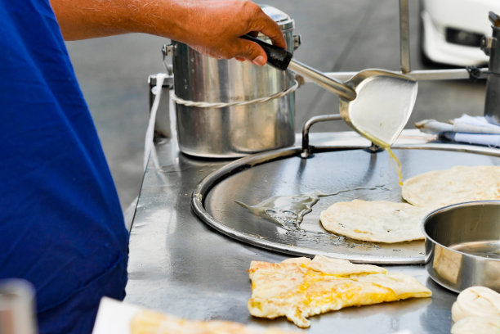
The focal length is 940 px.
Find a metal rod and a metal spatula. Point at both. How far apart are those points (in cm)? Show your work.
Metal rod: at (417, 74), depth ≈ 181.9 cm
Metal spatula: at (359, 95), depth ≈ 164.6 cm
Gap in the image plane ≈ 14.1 cm
Depth gap = 181.9 − 164.6 = 17.3 cm
Distance = √(gap in the image plane² + depth gap²) = √(14.1² + 17.3²) = 22.3 cm
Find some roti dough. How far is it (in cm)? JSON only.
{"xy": [374, 220], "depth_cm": 145.9}
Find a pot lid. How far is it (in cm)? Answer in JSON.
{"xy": [279, 17], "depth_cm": 169.3}
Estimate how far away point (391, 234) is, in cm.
141.3
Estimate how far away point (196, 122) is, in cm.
170.4
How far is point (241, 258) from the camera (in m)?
1.33
